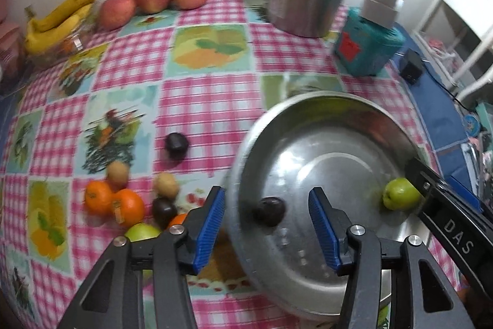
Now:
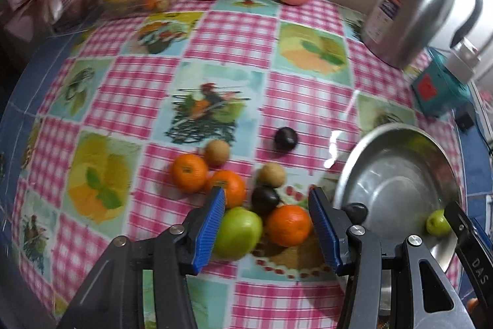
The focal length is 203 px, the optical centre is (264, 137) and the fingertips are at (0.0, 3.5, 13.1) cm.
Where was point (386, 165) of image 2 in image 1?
[307, 145]
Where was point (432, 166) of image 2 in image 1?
[372, 130]
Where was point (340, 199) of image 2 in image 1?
[235, 198]
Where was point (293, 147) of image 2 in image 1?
[186, 152]
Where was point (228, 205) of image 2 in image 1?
[125, 224]
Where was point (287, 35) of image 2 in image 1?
[182, 40]
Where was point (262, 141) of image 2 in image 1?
[158, 153]
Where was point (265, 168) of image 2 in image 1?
[157, 180]
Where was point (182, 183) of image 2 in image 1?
[93, 210]
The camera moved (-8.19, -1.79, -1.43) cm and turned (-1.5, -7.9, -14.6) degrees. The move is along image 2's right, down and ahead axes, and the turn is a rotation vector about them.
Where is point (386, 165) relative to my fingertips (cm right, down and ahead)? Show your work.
Same point in image 1: (307, 145)
Lens distortion: too large to triangulate
Depth by eye ≈ 22.3 cm
Right of the camera ≈ 15.4 cm
Down from the camera ≈ 3.6 cm
Offset = (right, down, depth) - fingertips = (15.4, 3.6, 22.3) - (0.0, 3.5, 13.1) = (15.4, 0.1, 9.2) cm
Is that point where the fingertips would close? no
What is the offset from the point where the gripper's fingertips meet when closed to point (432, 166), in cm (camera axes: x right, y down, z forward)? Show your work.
Same point in image 1: (372, 130)
Lens distortion: too large to triangulate
Depth by eye ≈ 21.8 cm
Right of the camera ≈ 24.4 cm
Down from the camera ≈ 4.2 cm
Offset = (right, down, depth) - fingertips = (24.4, 4.2, 21.8) - (0.0, 3.5, 13.1) = (24.4, 0.7, 8.7) cm
Is that point where the fingertips would close? no
